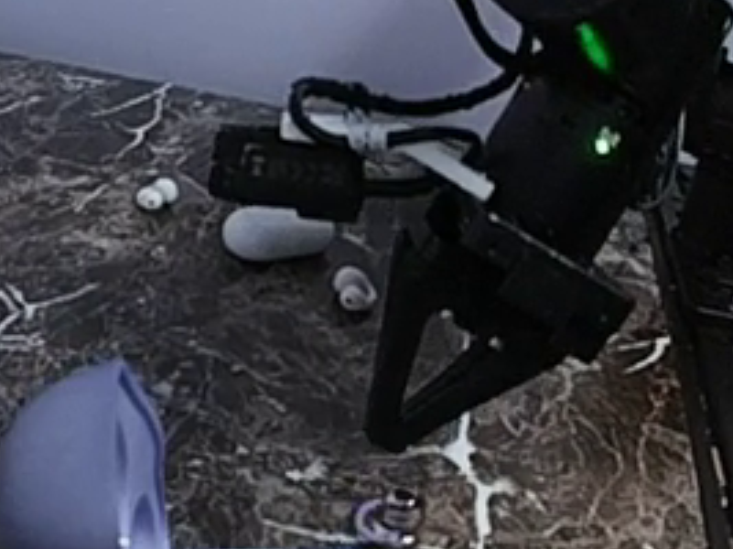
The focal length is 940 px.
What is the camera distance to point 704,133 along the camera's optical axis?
563mm

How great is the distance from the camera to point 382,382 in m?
0.342

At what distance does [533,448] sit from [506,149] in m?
0.160

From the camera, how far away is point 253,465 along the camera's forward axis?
37.6cm

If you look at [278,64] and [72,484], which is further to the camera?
[278,64]

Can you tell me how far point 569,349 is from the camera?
30.9 cm

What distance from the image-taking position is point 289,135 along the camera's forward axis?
310 mm

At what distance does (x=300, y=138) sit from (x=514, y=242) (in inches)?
3.11

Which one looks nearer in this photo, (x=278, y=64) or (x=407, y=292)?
(x=407, y=292)

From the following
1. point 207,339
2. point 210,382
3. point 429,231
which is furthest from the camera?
point 207,339

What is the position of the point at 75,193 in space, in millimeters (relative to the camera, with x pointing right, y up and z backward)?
(-183, 50, -572)

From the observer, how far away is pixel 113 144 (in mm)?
653

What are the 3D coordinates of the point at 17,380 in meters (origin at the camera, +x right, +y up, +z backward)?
(-0.152, -0.049, -0.394)

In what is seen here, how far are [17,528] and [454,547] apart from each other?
0.286 meters

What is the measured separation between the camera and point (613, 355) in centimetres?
50.4

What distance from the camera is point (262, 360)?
1.462 feet

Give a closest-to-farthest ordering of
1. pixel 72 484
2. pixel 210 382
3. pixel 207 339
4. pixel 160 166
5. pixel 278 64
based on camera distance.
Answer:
1. pixel 72 484
2. pixel 210 382
3. pixel 207 339
4. pixel 160 166
5. pixel 278 64

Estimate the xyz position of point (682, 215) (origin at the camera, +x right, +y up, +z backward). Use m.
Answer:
(0.217, 0.037, -0.622)

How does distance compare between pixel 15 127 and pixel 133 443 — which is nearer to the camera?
pixel 133 443

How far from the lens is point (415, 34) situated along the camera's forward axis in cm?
81.9

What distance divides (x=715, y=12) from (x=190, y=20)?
63.9cm

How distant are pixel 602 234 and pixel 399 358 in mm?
83

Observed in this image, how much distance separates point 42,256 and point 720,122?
410 mm
